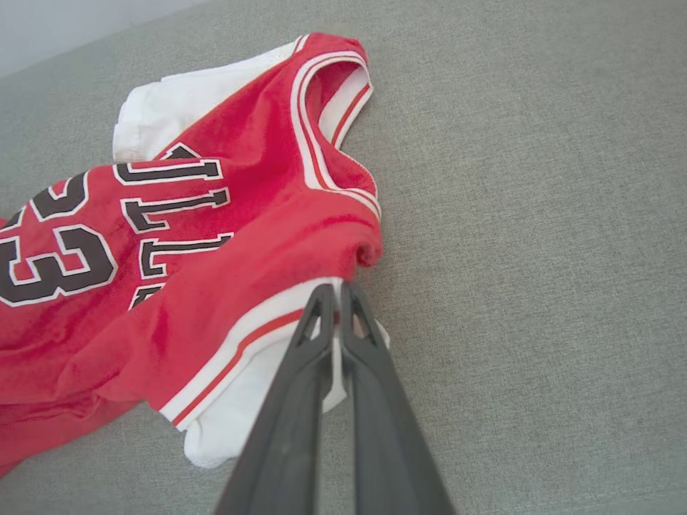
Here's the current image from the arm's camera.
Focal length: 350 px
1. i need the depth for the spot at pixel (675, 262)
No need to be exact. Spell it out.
Nineteen centimetres.
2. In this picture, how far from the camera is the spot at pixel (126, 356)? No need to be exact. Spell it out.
Twenty centimetres.
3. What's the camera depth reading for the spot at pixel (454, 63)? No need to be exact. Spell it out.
Twenty-six centimetres.
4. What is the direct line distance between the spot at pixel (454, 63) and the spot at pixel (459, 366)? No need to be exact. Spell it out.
Twenty-two centimetres.
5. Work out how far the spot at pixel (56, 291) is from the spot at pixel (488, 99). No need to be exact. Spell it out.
Thirty-one centimetres.
